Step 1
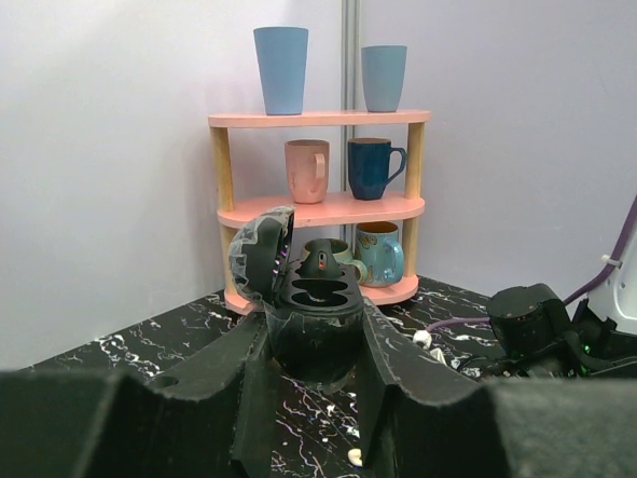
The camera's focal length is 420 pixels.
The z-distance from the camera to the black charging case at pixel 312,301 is 119 mm.
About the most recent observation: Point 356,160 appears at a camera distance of 803 mm.
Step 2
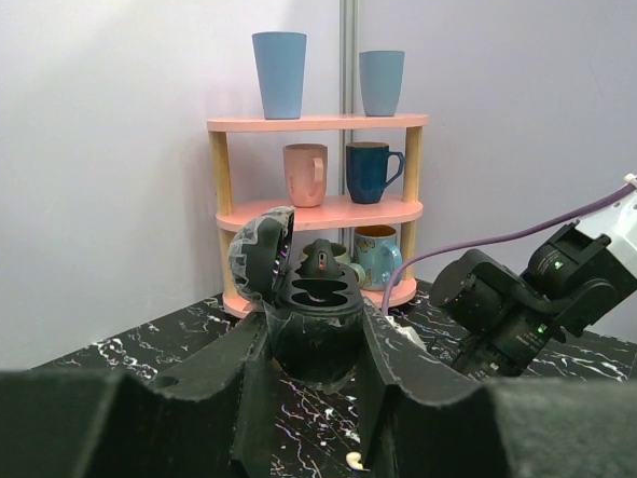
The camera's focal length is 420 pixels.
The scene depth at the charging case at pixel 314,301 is 118 mm.
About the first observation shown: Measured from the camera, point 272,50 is 654 mm away.
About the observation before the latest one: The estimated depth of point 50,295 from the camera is 656 mm.
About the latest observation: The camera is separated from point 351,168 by 812 mm.
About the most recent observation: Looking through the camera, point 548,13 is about 717 mm away.
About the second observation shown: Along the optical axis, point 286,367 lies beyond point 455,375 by 29 mm.
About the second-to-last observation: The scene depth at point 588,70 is 696 mm.
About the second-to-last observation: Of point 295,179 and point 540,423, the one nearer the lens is point 540,423.
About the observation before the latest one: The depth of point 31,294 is 634 mm.
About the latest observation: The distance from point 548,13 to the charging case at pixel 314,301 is 821 mm.
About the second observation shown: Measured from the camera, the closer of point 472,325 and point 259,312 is point 259,312.
